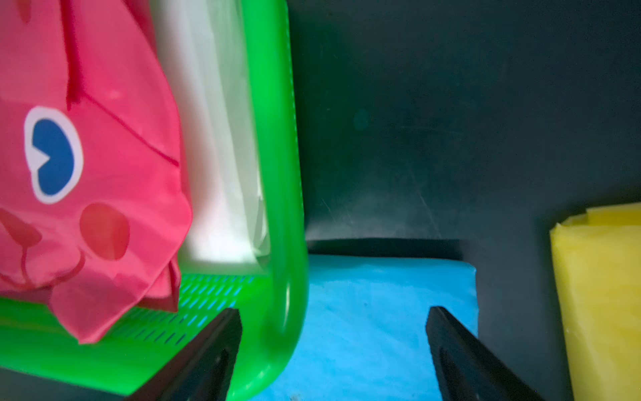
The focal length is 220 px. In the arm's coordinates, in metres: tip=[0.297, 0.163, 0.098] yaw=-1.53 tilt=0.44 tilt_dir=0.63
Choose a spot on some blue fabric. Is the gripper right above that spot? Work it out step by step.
Blue fabric: pixel (361, 355)
Spot straight below the gripper: (355, 263)
Error right in the image: about 0.006 m
Error up in the image: about -0.062 m
Image right, in the arm's axes = (cos(yaw), sin(yaw)) = (cos(-1.53), sin(-1.53)) = (0.041, -0.999)
Image up, in the arm's axes = (-sin(yaw), cos(yaw)) = (0.999, 0.041)
Move = error right * image right + error up * image up = 0.006 * (0.041, -0.999) + (-0.062) * (0.999, 0.041) = (-0.062, -0.009) m
Target = tip + move = (0.297, 0.163) + (-0.062, -0.009) = (0.235, 0.154) m
Distance to move = sqrt((-0.062)^2 + (-0.009)^2) = 0.063 m
Lined up (within 0.02 m)? 0.063 >= 0.02, so no
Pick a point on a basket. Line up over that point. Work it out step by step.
Basket: pixel (112, 365)
Spot straight below the gripper: (355, 263)
Error right in the image: about -0.143 m
Error up in the image: about -0.052 m
Image right, in the arm's axes = (cos(yaw), sin(yaw)) = (cos(-1.53), sin(-1.53)) = (0.041, -0.999)
Image up, in the arm's axes = (-sin(yaw), cos(yaw)) = (0.999, 0.041)
Move = error right * image right + error up * image up = -0.143 * (0.041, -0.999) + (-0.052) * (0.999, 0.041) = (-0.058, 0.141) m
Target = tip + move = (0.297, 0.163) + (-0.058, 0.141) = (0.239, 0.304) m
Distance to move = sqrt((-0.058)^2 + 0.141^2) = 0.152 m
Lined up already (within 0.02 m)? 0.152 >= 0.02, so no
